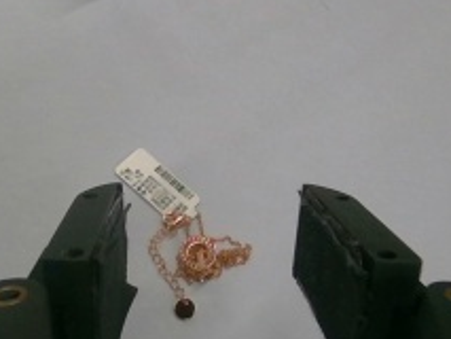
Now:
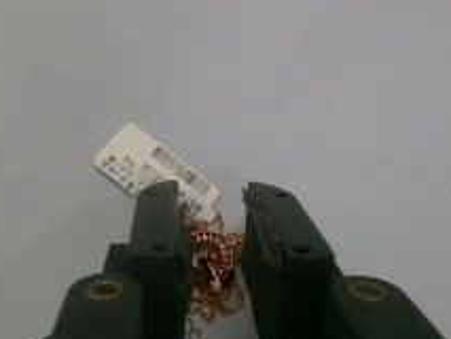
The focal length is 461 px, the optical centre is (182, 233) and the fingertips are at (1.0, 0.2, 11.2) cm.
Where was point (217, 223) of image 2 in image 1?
[198, 219]
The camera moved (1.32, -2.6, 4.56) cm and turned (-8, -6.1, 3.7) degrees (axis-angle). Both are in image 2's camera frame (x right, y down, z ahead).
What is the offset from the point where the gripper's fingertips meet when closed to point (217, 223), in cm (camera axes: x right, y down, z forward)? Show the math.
Same point in image 1: (198, 219)
Lens distortion: small
With the camera's turn undone = (198, 219) rotated by (8, 6.1, -3.7) degrees = (245, 151)
Parallax in y = 151 - 223 = -72 px
Pixels from centre = 151 - 233 = -82 px
Depth = (focal length * move down - pixels from centre * move ahead) / parallax = (461 * (-2.6) - (-82) * 4.56) / (-72) = (-1198.6 - (-373.92)) / (-72) = -824.68 / (-72) = 11.5 cm
Right of the camera = (x - centre x) * depth / focal length = (217 - 182) * 11.5 / 461 = 0.9 cm
Down from the camera = (y - centre y) * depth / focal length = (223 - 233) * 11.5 / 461 = -0.2 cm
Offset = (right, down, depth) - fingertips = (0.9, -0.2, 11.5) - (1.0, 0.2, 11.2) = (-0.1, -0.4, 0.3) cm
If I closed now, would that point be between the fingertips? yes
